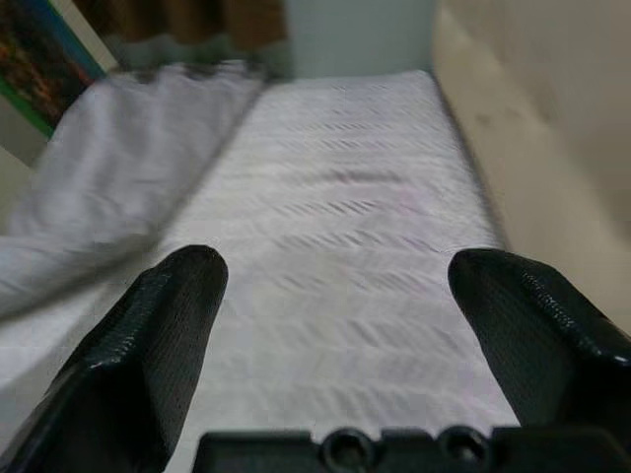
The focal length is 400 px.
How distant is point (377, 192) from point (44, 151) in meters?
0.616

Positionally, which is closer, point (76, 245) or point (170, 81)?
point (76, 245)

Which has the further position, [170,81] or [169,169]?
[170,81]

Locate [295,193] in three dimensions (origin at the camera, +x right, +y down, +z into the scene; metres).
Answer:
(-0.027, -0.055, 0.578)

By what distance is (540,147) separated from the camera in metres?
0.364

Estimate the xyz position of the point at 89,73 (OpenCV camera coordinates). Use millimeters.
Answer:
(-565, -399, 1002)

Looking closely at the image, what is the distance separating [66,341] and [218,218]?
22.8 cm

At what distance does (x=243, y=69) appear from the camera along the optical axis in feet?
3.070

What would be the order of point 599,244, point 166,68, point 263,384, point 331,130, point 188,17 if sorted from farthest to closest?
1. point 166,68
2. point 188,17
3. point 331,130
4. point 263,384
5. point 599,244

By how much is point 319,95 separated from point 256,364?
64.5 cm

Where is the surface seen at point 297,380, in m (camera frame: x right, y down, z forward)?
(-0.015, 0.133, 0.357)

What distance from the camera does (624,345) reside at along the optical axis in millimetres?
60

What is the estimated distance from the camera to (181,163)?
645mm

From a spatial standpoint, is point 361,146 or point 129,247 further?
point 361,146

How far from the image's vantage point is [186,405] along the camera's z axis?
0.260 feet

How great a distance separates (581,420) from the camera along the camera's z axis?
6.3 centimetres

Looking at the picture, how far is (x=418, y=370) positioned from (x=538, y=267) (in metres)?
0.303

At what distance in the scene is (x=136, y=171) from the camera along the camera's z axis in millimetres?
636

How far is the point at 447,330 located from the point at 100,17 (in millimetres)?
974

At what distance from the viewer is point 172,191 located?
58.1 cm

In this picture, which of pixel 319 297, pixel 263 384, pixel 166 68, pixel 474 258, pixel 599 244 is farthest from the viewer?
pixel 166 68

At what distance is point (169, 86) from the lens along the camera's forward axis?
0.909 metres
